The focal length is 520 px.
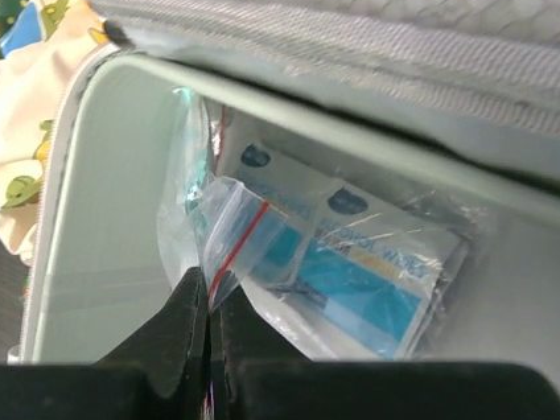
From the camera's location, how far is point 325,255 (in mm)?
185

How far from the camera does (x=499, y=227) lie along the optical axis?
0.521ft

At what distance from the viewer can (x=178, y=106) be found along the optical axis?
20.8 centimetres

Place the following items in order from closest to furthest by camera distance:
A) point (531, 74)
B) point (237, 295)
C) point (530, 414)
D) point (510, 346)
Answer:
point (530, 414), point (531, 74), point (237, 295), point (510, 346)

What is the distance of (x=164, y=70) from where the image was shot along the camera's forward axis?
0.496 feet

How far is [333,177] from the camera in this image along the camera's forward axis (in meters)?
0.193

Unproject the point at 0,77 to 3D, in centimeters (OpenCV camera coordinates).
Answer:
(-14.7, -7.0, 25.8)

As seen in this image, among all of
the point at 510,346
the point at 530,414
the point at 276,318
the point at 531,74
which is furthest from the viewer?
the point at 276,318

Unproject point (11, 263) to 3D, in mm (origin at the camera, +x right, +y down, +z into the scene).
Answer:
(-251, 50, 458)

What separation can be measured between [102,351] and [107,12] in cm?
16.4

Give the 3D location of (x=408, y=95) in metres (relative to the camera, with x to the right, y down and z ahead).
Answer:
(0.020, -0.018, 0.086)

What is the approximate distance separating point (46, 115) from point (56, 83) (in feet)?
0.059

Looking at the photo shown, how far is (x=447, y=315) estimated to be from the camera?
169 millimetres

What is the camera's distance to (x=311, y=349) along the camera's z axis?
0.606ft

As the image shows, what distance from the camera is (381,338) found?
17.0 centimetres

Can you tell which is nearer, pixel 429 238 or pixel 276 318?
pixel 429 238

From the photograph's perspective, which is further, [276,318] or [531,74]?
[276,318]

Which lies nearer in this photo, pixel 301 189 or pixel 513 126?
pixel 513 126

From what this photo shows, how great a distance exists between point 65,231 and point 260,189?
8.1cm

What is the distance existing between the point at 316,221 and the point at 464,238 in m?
0.050

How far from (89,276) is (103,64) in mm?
95

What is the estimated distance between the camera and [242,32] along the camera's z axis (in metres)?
0.103

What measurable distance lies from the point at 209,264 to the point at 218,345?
0.147 ft
